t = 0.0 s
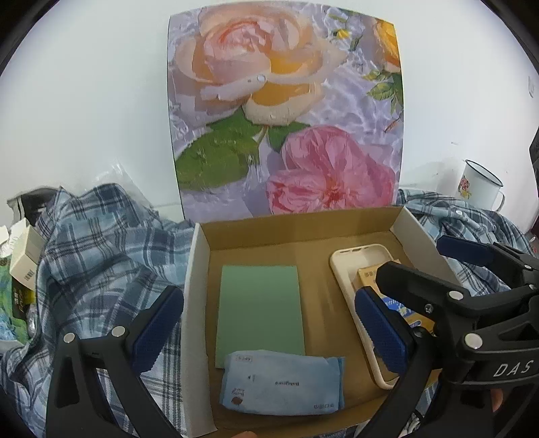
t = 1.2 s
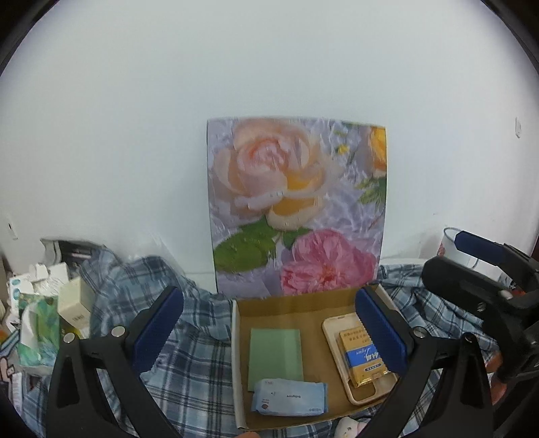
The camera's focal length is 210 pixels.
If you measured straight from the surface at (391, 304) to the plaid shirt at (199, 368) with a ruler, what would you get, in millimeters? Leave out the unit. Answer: 291
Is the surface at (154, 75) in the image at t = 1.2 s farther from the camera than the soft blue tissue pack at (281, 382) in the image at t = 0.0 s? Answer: yes
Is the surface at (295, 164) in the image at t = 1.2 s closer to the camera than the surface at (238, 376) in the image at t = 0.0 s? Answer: no
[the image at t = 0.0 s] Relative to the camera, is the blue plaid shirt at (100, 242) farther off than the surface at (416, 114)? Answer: no
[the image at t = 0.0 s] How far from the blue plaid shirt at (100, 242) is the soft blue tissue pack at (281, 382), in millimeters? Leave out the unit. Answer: 234
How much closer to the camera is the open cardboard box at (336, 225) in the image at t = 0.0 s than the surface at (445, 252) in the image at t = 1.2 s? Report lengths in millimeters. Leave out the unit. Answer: 134
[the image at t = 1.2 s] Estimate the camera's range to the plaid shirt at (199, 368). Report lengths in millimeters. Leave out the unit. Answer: 215
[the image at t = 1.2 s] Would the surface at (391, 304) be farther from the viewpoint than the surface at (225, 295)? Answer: no
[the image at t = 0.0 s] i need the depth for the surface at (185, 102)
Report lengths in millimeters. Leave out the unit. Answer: 187
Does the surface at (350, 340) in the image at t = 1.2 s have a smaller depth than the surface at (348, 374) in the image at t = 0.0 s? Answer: no
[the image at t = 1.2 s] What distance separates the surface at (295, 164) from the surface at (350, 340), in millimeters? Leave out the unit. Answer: 262
